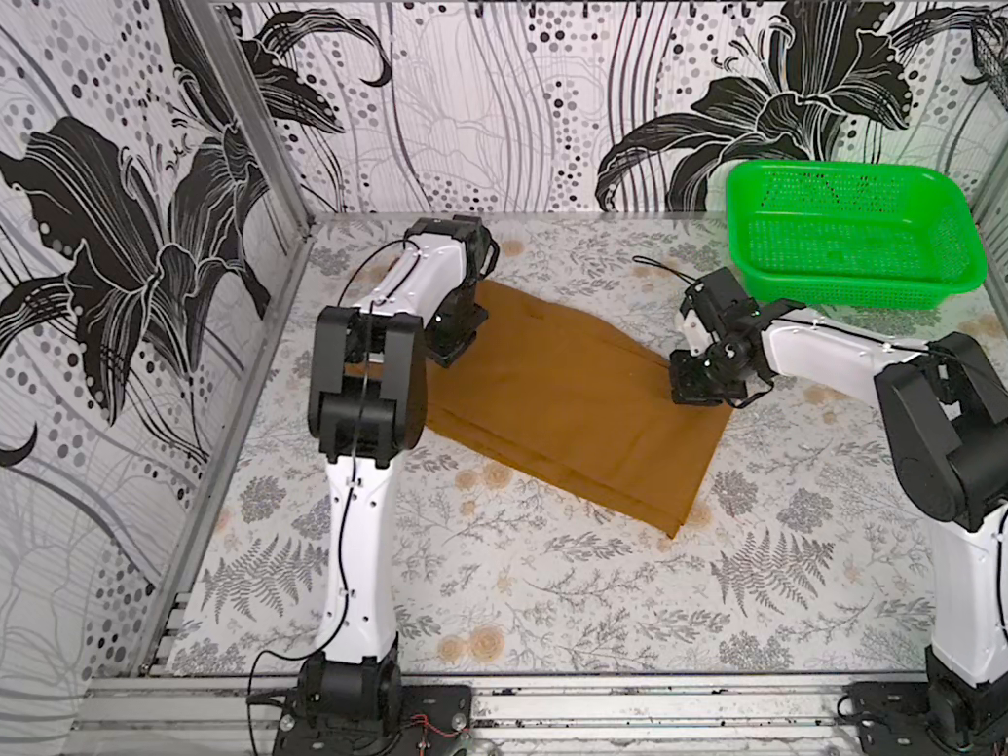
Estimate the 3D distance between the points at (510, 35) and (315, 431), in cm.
62.8
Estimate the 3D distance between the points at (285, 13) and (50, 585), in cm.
73.5
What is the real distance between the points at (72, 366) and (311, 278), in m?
0.43
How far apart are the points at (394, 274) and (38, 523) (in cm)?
43.2
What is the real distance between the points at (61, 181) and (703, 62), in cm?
80.7
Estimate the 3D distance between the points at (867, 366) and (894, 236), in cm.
68.1
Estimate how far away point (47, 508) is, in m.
0.72
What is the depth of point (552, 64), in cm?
105.6
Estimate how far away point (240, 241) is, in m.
1.09
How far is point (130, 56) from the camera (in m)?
0.83
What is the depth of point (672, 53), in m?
1.05
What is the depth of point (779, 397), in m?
1.01
